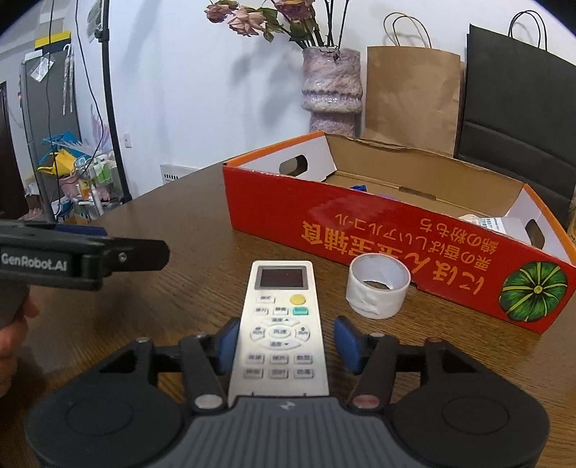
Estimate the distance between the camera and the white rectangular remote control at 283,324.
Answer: 138 millimeters
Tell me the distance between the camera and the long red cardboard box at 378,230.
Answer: 186 millimeters
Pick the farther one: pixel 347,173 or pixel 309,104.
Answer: pixel 309,104
